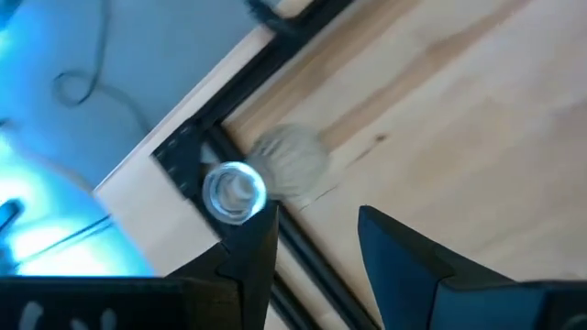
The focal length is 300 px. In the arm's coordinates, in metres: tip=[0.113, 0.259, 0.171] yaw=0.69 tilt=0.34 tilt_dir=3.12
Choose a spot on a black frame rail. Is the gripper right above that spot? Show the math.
Black frame rail: at (176, 154)
Spot straight below the gripper: (357, 164)
Gap right in the image ≈ -0.176 m
Gap up in the image ≈ 0.009 m
Image right, in the arm's axes = (cos(yaw), sin(yaw)) = (cos(0.69), sin(0.69)) = (0.771, 0.637)
Image up, in the arm's axes = (-sin(yaw), cos(yaw)) = (-0.637, 0.771)
Move = gap right · image right + gap up · image up = -0.176 · (0.771, 0.637) + 0.009 · (-0.637, 0.771) = (-0.141, -0.105) m
Goal = tip + move = (0.113, 0.259) + (-0.141, -0.105) = (-0.028, 0.154) m
Length of the move = √((-0.141)² + (-0.105)²) = 0.176 m
Lined up (within 0.02 m)? 0.176 ≥ 0.02, so no
